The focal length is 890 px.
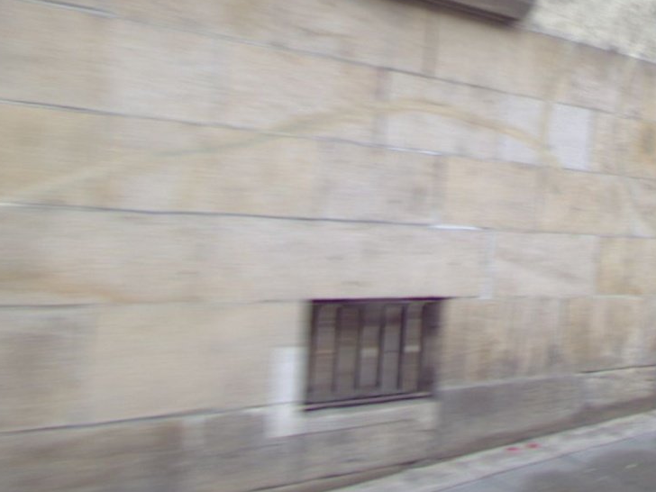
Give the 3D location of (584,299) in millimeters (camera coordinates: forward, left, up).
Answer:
(4524, -1320, -266)

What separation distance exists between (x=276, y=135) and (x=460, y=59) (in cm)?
101

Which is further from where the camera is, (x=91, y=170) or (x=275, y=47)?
(x=275, y=47)

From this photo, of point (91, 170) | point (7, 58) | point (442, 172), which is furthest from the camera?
point (442, 172)

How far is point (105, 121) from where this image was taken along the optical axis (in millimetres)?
2997

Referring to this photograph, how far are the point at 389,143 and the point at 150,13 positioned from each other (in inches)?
44.6

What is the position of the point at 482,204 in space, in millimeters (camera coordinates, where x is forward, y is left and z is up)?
(4054, -712, 183)

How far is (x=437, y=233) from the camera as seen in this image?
3.90 metres

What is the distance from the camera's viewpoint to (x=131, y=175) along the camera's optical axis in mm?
3067

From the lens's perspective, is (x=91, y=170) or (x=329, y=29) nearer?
(x=91, y=170)

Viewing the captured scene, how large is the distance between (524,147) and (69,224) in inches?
85.9

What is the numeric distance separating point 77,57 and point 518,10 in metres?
2.02

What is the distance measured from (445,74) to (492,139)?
408mm

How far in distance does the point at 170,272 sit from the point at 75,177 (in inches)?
18.1

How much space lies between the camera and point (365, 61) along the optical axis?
3593 mm

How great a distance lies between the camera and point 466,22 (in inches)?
153

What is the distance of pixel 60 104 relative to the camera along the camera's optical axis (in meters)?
2.91

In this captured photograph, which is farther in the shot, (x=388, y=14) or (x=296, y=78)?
(x=388, y=14)

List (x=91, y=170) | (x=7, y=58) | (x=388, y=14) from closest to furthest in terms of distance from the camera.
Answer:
1. (x=7, y=58)
2. (x=91, y=170)
3. (x=388, y=14)

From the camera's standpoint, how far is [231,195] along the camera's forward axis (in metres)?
3.29

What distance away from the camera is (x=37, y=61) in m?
2.86

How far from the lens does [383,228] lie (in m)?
3.72

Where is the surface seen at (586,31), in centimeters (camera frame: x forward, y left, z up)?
(433, -129, 103)
